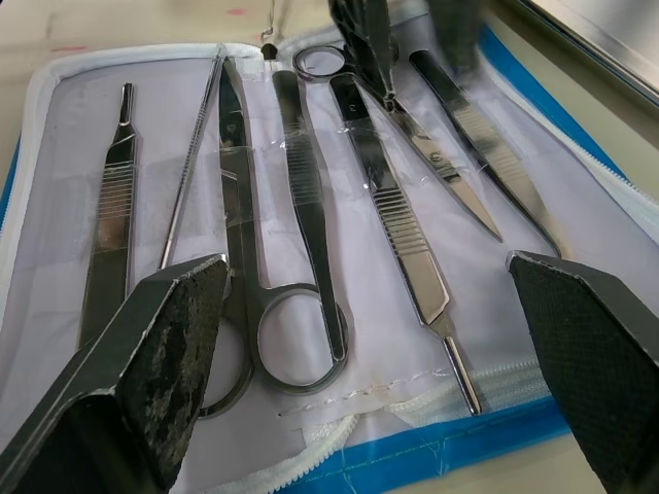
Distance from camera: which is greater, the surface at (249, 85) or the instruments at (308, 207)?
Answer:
the surface at (249, 85)
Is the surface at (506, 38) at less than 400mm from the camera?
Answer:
yes
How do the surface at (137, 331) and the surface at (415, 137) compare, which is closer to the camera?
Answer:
the surface at (137, 331)
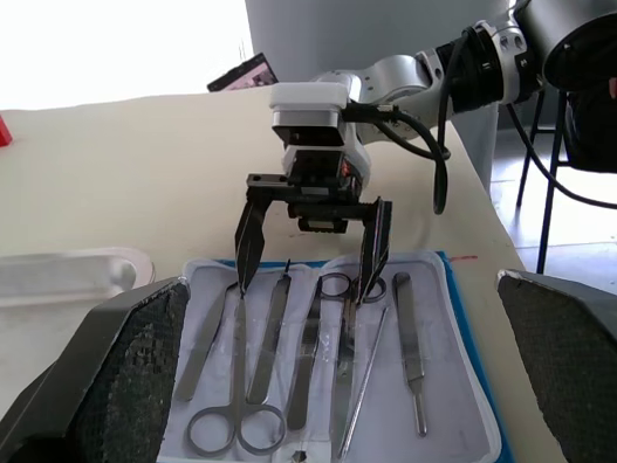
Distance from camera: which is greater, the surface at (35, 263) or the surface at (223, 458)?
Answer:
the surface at (35, 263)
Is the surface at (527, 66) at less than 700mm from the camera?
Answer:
yes
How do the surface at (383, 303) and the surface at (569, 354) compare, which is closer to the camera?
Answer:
the surface at (569, 354)
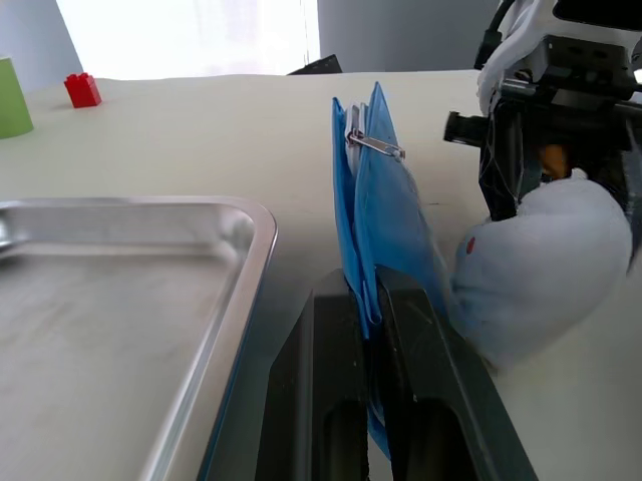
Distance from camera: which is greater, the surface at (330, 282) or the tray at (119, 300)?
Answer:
the tray at (119, 300)
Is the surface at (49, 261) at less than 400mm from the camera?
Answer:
yes
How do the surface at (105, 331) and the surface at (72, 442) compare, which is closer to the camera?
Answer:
the surface at (72, 442)
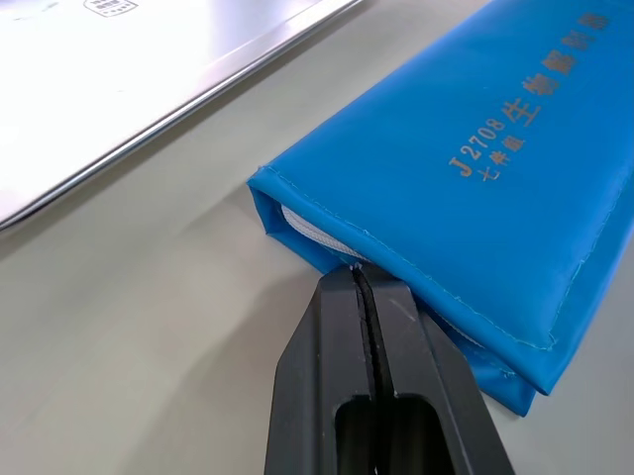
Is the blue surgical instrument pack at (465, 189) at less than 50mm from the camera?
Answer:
no
